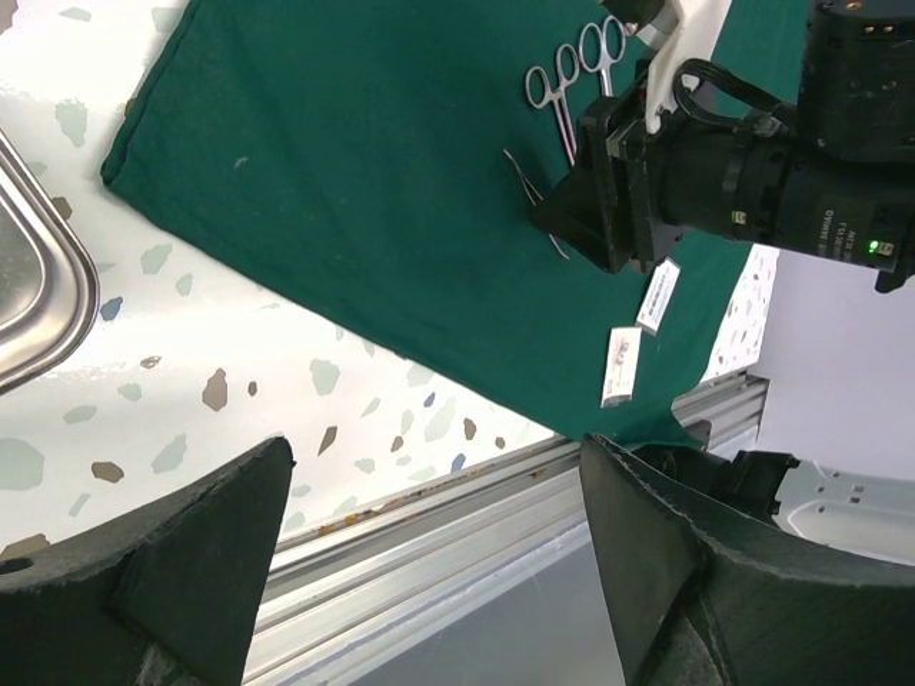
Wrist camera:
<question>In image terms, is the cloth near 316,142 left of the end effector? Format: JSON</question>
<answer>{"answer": true}</answer>
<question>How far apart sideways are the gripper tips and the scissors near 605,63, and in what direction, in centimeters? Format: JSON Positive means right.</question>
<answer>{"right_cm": 11.1}</answer>
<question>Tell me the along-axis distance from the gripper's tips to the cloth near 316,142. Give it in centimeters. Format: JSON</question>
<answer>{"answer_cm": 17.3}</answer>
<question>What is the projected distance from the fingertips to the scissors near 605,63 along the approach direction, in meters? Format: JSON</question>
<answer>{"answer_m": 0.338}</answer>
